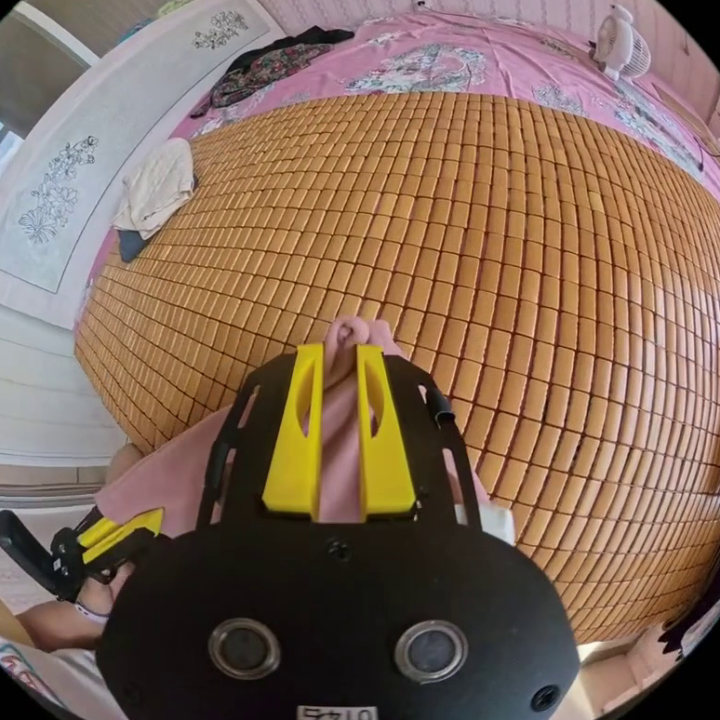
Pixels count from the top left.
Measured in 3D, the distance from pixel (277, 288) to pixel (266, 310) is 32 millimeters.
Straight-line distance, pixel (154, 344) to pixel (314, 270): 324 millimeters.
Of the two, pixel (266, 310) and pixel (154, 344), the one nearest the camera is pixel (266, 310).
